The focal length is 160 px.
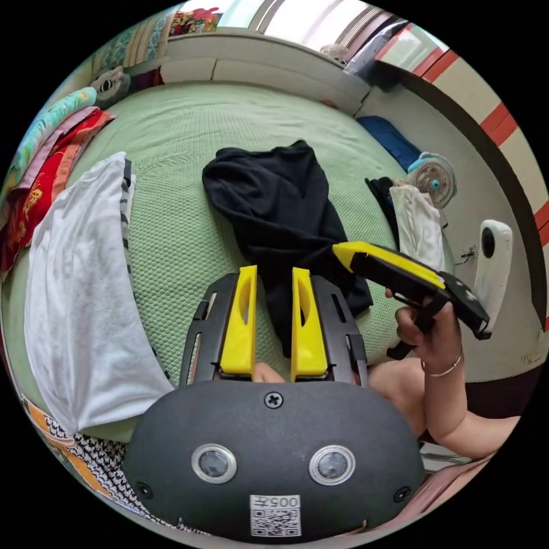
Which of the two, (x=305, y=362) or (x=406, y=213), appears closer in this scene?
(x=305, y=362)

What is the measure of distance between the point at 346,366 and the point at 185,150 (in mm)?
451

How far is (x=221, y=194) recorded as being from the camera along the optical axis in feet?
0.758

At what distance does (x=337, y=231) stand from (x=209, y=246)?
0.236 m

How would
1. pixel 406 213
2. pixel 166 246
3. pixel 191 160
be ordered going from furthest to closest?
pixel 406 213 → pixel 191 160 → pixel 166 246

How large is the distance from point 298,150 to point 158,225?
12.90 inches

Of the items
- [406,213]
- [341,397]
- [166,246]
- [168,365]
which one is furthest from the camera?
[406,213]

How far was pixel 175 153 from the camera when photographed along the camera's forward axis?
0.249 metres

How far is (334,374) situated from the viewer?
6.1 centimetres

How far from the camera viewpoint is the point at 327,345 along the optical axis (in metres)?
0.073

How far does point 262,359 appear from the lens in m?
0.214

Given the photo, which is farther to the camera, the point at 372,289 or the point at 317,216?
the point at 372,289

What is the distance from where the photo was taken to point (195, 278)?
0.212 m

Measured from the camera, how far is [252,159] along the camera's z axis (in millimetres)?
268

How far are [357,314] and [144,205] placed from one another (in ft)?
1.425

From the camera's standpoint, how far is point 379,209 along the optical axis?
412 mm

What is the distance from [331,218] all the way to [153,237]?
31.9 centimetres

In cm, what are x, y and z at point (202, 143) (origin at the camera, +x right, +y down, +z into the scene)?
(-17.6, -32.6, 27.9)

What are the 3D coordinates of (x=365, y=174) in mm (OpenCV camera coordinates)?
(326, -383, 461)

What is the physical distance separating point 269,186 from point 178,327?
26.7 centimetres

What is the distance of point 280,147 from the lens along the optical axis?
0.299 m

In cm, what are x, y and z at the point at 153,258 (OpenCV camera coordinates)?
(-17.9, -3.0, 19.3)

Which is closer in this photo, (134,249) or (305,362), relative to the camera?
(305,362)
